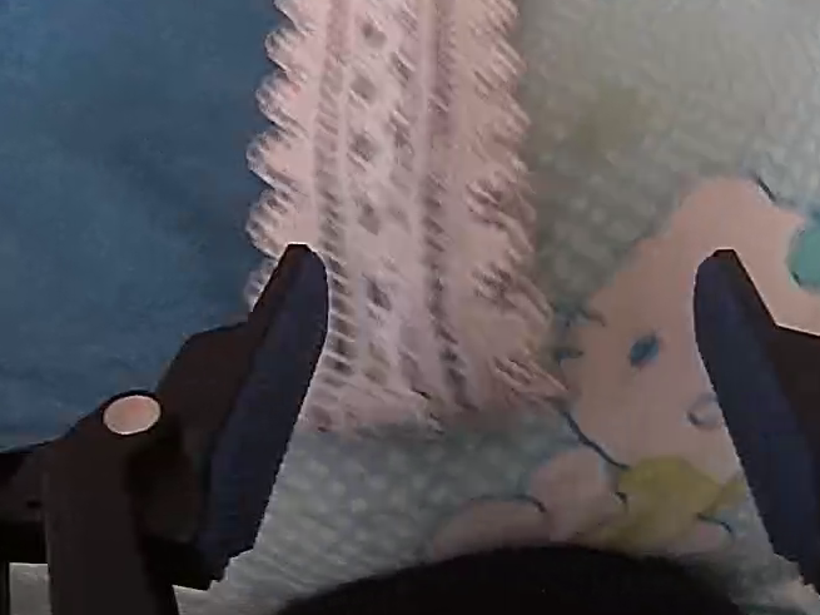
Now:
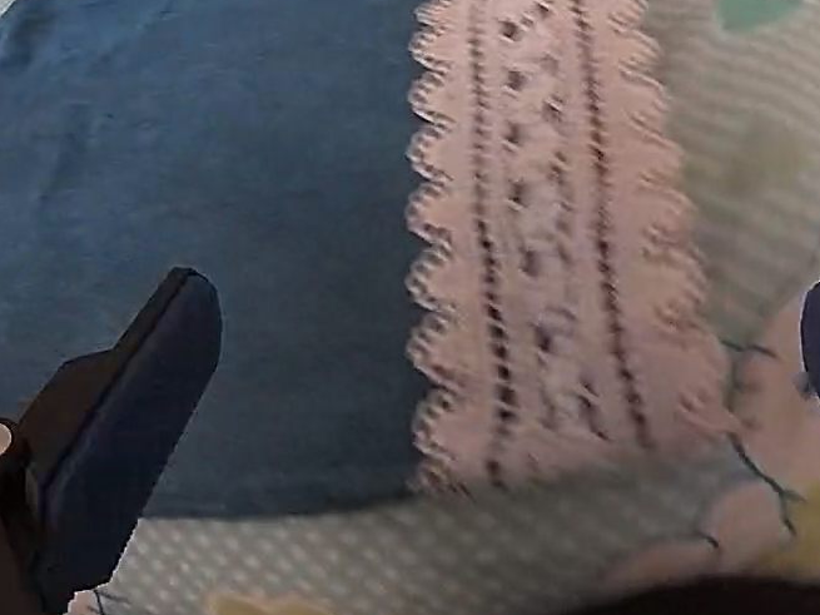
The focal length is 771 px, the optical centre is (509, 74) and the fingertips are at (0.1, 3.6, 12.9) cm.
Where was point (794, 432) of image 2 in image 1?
[623, 402]
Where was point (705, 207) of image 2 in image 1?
[543, 170]
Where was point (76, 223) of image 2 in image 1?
out of view
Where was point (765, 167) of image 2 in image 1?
[612, 133]
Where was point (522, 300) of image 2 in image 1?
[359, 252]
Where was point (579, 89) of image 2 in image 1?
[430, 47]
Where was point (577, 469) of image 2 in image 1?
[401, 424]
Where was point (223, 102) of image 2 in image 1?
[100, 47]
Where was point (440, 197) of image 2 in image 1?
[287, 145]
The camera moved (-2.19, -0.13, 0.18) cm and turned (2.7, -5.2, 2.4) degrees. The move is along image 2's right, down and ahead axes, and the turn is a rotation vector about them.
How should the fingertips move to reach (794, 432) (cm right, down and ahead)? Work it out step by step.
Same point in image 1: (623, 402)
Lens distortion: too large to triangulate
Depth by eye ≈ 15.1 cm
Right of the camera ≈ 6.4 cm
Down from the camera ≈ 8.1 cm
From the fingertips = (right, down, depth) - fingertips = (6.4, 8.1, 15.1) - (0.1, 3.6, 12.9) = (6.3, 4.5, 2.2) cm
Would closing now pinch that exact spot? no
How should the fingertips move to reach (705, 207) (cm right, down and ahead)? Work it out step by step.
Same point in image 1: (543, 170)
Lens distortion: too large to triangulate
Depth by eye ≈ 18.8 cm
Right of the camera ≈ 4.9 cm
Down from the camera ≈ 3.4 cm
From the fingertips = (right, down, depth) - fingertips = (4.9, 3.4, 18.8) - (0.1, 3.6, 12.9) = (4.8, -0.2, 5.9) cm
Would closing now pinch that exact spot? no
